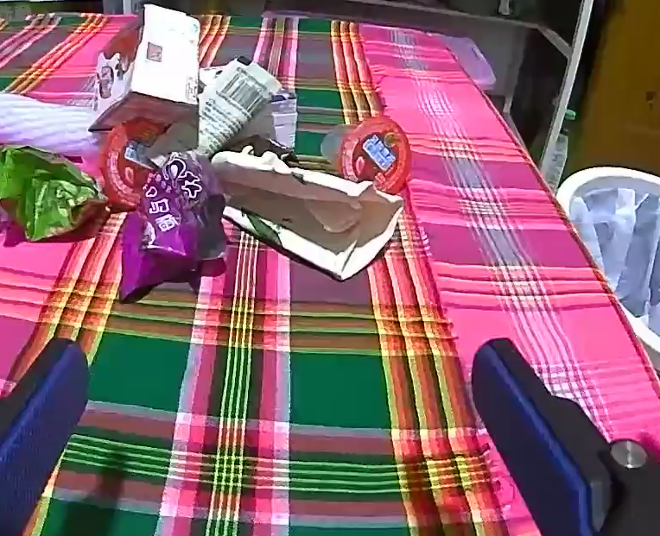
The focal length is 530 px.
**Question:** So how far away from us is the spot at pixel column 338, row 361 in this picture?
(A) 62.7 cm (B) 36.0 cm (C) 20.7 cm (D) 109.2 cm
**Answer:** (C) 20.7 cm

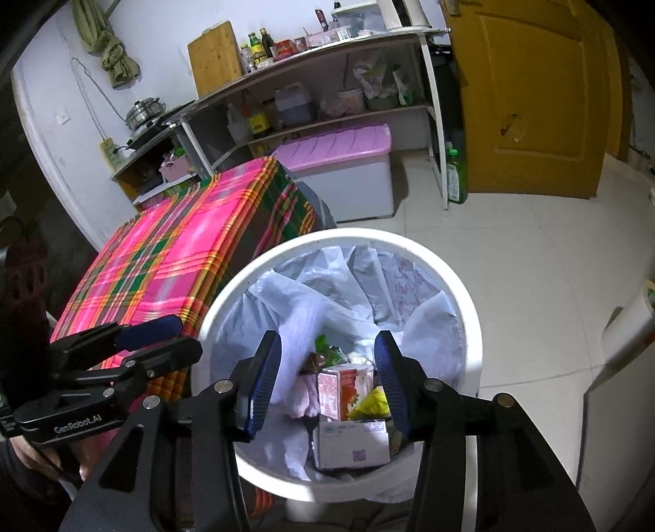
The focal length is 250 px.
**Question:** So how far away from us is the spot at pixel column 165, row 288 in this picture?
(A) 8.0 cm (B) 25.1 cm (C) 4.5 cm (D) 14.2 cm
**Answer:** (B) 25.1 cm

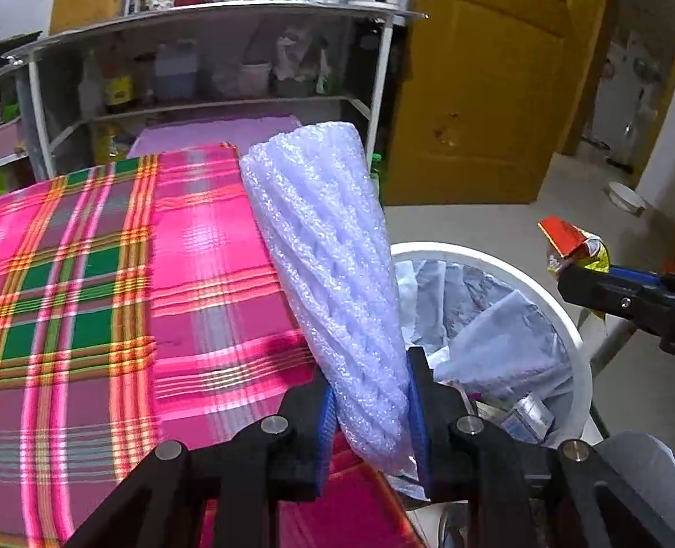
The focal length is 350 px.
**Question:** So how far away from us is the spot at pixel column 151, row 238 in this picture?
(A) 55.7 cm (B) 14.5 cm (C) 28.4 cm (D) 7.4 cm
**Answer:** (C) 28.4 cm

